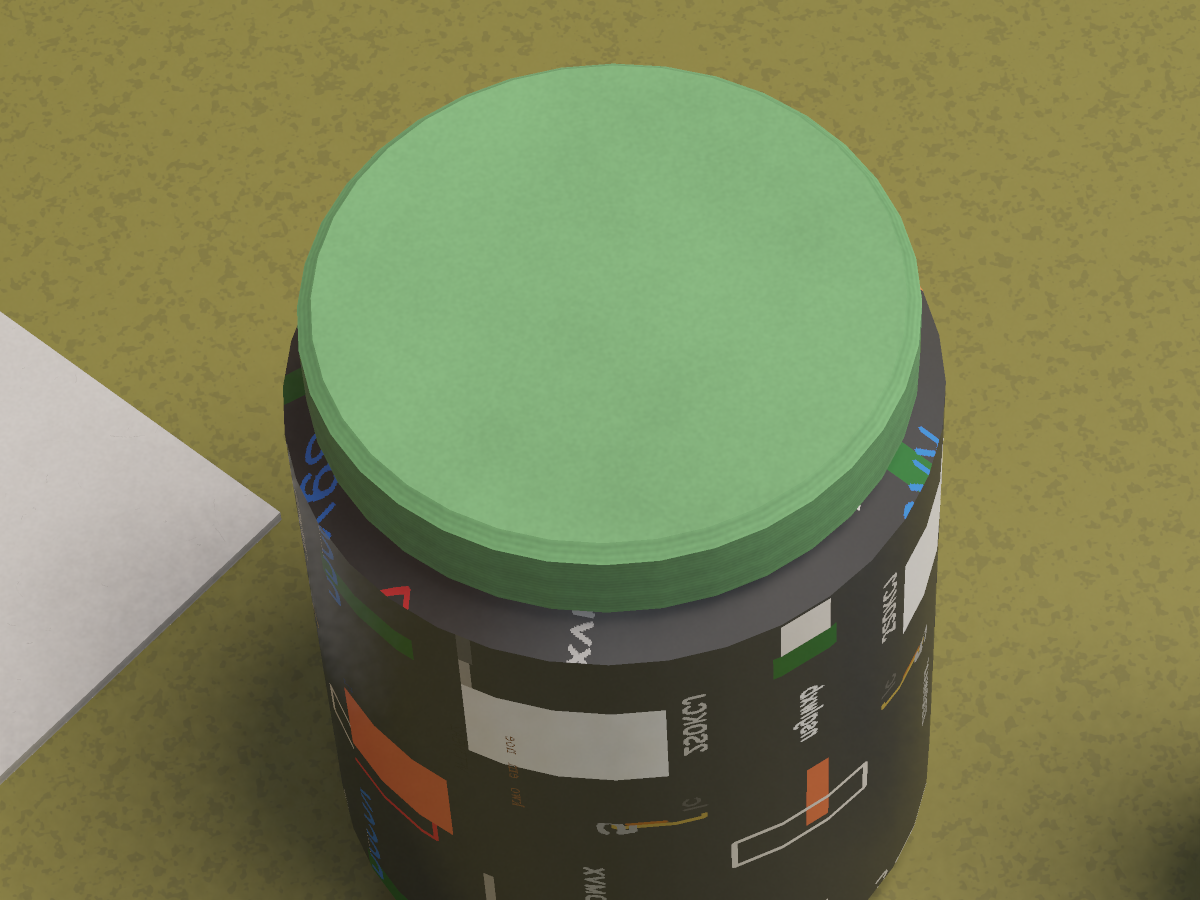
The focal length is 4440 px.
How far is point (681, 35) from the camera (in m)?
0.76
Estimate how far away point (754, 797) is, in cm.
60.9
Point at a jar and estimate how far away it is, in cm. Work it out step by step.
Pixel: (621, 497)
Edges: (293, 482), (940, 482)
Span in the image = 940 - 293 = 647 px
Real span ≈ 8.7 cm
Depth = focal length · real span / span in the image = 4440 · 8.7 / 647 = 59.7 cm
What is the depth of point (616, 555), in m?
0.56
